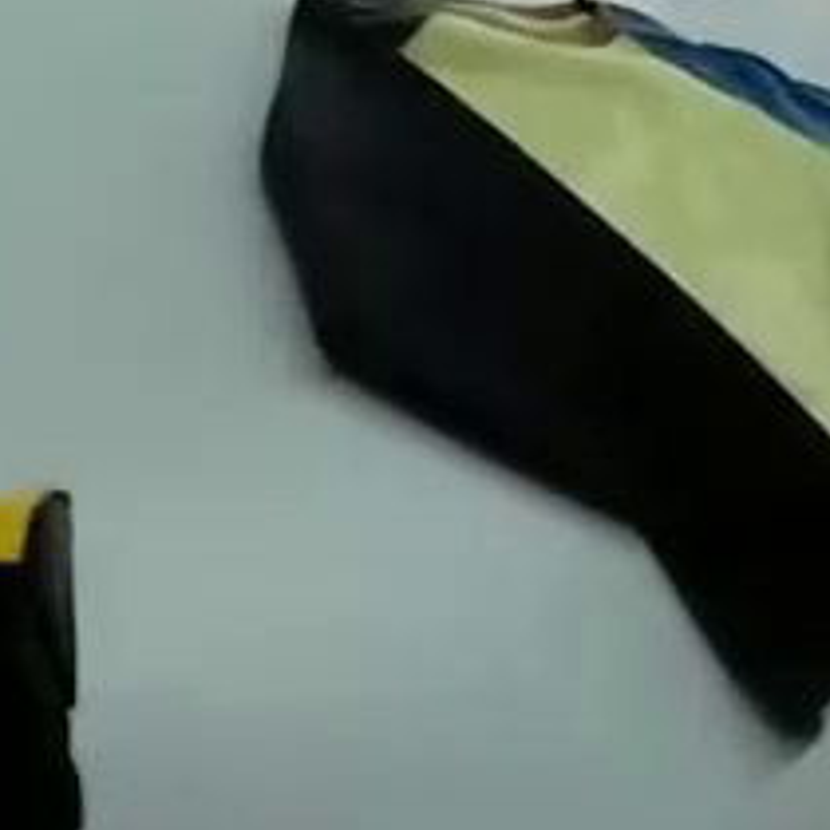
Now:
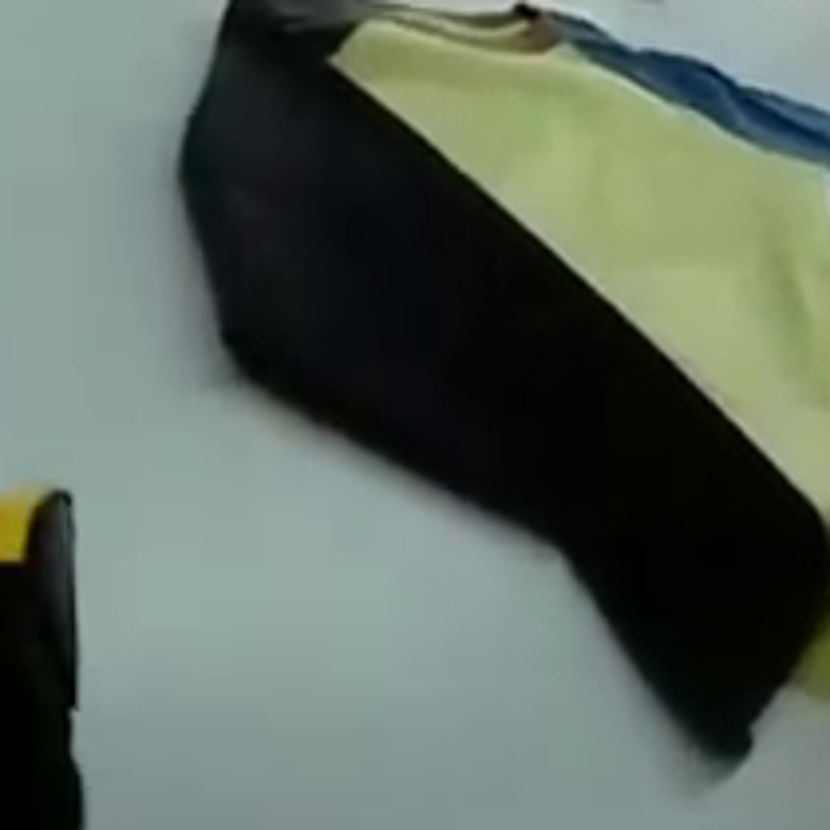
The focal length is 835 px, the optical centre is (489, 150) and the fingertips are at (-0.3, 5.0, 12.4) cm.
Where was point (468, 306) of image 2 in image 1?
[552, 300]
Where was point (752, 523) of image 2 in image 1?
[829, 514]
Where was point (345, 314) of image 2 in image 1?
[428, 309]
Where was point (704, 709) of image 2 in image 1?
[779, 694]
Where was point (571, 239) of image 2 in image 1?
[648, 233]
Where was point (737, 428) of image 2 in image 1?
[817, 423]
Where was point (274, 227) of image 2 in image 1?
[357, 222]
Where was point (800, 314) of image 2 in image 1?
out of view
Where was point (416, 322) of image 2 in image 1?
[503, 316]
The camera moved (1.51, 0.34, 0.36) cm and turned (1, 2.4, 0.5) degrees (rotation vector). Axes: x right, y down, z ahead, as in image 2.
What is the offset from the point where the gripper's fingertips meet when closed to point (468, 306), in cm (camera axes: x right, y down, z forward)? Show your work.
Match in image 1: (552, 300)
Lens distortion: small
With the camera's turn undone = (552, 300) rotated by (-1, -2.4, -0.5) degrees = (518, 314)
Disparity in x = 518 - 468 = 50 px
Pixels from centre = 518 - 489 = 29 px
Depth = (focal length * move right - pixels from centre * move ahead) / disparity = (835 * 1.51 - 29 * 0.36) / 50 = (1260.85 - 10.44) / 50 = 1250.41 / 50 = 25.0 cm
Right of the camera = (x - centre x) * depth / focal length = (468 - 489) * 25.0 / 835 = -0.6 cm
Down from the camera = (y - centre y) * depth / focal length = (306 - 150) * 25.0 / 835 = 4.7 cm
From the fingertips = (right, down, depth) - fingertips = (-0.6, 4.7, 25.0) - (-0.3, 5.0, 12.4) = (-0.3, -0.3, 12.6) cm
If I closed now, would that point be between the fingertips? no
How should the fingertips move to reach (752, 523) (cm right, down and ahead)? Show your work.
Match in image 1: (829, 514)
Lens distortion: too large to triangulate
Depth ≈ 18.9 cm
Right of the camera ≈ 6.7 cm
Down from the camera ≈ 9.5 cm
From the fingertips = (right, down, depth) - fingertips = (6.7, 9.5, 18.9) - (-0.3, 5.0, 12.4) = (7.0, 4.5, 6.5) cm
If I closed now, would that point be between the fingertips? no
